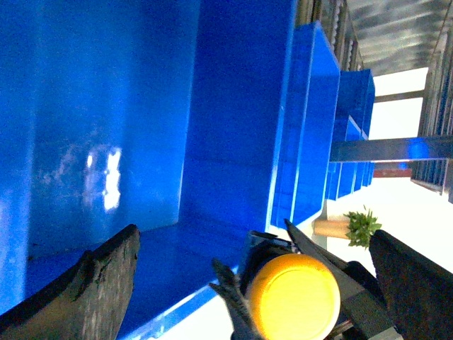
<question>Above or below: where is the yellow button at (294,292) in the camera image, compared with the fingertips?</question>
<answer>In the camera image, the yellow button at (294,292) is below the fingertips.</answer>
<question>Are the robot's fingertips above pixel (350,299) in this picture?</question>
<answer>Yes.</answer>
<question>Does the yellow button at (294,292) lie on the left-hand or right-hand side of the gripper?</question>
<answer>That's right.</answer>
